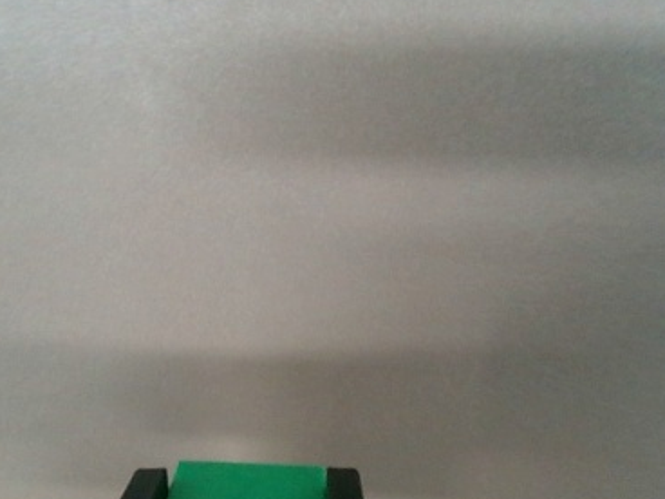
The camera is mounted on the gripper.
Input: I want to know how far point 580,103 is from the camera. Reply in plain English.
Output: It's about 8 in away.
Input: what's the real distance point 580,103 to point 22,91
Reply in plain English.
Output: That's roughly 6 in.
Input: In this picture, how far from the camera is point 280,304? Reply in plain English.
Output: Roughly 8 in.
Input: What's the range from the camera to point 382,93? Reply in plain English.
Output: 8 in.
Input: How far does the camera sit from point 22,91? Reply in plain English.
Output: 8 in.
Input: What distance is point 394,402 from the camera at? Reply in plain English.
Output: 9 in, roughly.
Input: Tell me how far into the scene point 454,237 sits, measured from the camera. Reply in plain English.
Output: Looks like 8 in.
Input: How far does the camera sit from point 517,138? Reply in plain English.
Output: Its depth is about 8 in.
